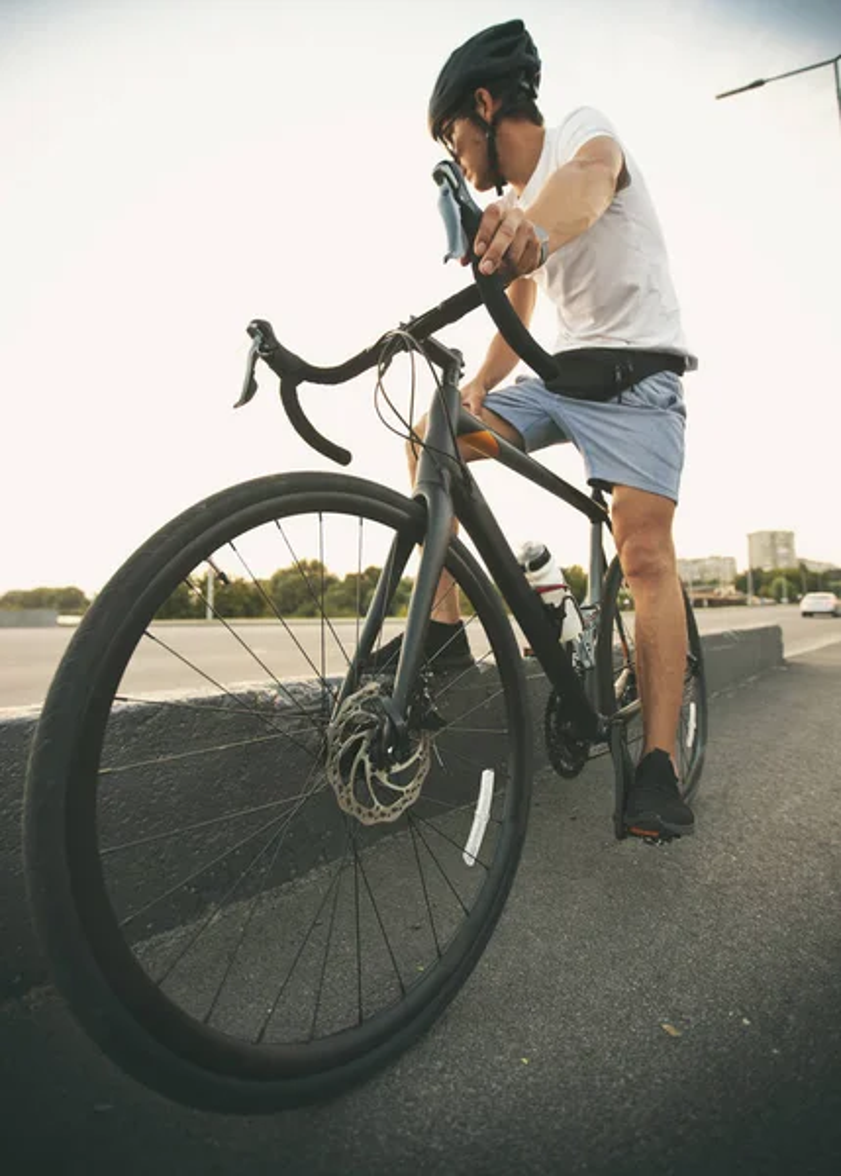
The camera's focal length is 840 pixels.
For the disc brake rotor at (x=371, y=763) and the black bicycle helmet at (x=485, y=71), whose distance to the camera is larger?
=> the black bicycle helmet
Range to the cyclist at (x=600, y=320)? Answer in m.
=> 1.657 metres
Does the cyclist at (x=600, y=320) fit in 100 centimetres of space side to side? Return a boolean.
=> true
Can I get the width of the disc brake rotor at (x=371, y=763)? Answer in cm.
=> 14.6 centimetres
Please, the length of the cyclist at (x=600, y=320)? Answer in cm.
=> 158.1 centimetres
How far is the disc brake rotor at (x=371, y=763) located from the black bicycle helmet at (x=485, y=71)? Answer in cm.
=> 117.5 centimetres
